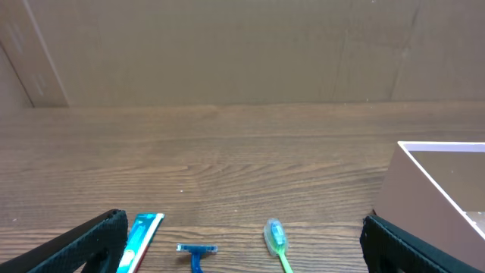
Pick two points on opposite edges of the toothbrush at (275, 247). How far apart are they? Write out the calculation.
Physical size ≈ 2.0 cm
Edge pixels: (268, 249), (286, 244)
Apparent size = √((286 − 268)² + (249 − 244)²) = 19 px
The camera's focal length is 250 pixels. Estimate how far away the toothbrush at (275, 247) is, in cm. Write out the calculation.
Depth = focal length × physical size / apparent size = 250 × 2.0 / 19 = 26.3 cm
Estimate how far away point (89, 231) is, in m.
0.073
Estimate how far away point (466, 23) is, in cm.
52.5
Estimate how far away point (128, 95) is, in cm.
59.9
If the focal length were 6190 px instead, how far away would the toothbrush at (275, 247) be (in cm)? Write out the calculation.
Depth = focal length × physical size / apparent size = 6190 × 2.0 / 19 = 651.6 cm
